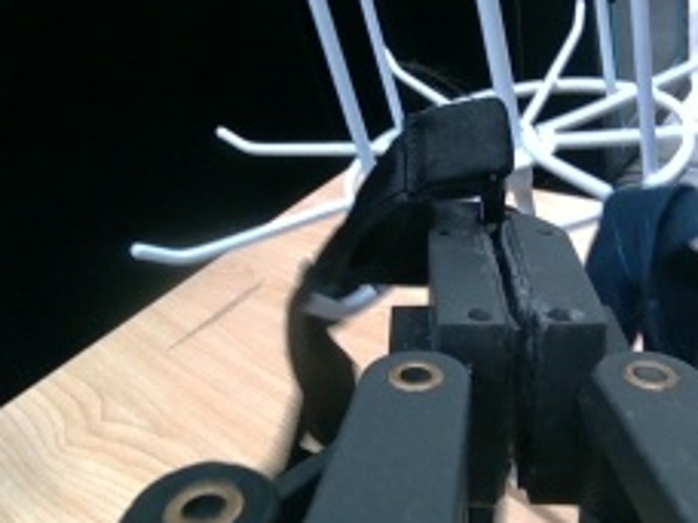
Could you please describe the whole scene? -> A dark gripper with closed jaws extends into view from the bottom, grasping a black strap-like item that hangs down to the left. Behind it stands a white rack with upright rods and curved hooks, and dark blue fabric is visible at the right. The rack stands on a light wood-grain surface, and the background at the upper left is black.
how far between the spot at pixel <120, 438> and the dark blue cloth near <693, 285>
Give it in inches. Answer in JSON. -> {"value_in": 15.8}
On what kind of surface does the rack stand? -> A light wood-grain surface.
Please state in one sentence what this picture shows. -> A black robotic gripper holds a black strap-like item in front of a white rack with curved hooks.
